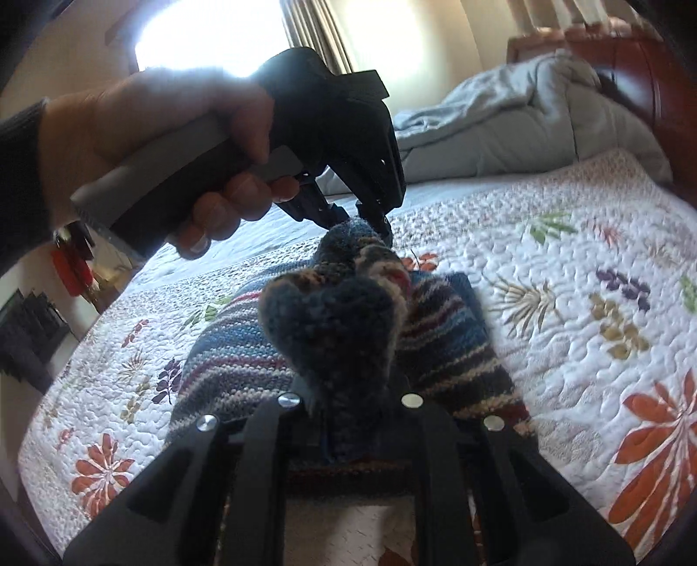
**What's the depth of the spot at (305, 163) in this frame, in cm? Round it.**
15

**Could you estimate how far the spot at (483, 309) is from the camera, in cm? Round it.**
26

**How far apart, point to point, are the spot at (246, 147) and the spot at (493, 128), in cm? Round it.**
66

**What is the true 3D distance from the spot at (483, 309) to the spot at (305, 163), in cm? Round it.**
22

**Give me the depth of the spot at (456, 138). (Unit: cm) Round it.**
57

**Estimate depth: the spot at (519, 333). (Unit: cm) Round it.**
21

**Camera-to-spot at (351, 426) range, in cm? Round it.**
8

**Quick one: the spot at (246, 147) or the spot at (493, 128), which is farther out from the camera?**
spot at (493, 128)

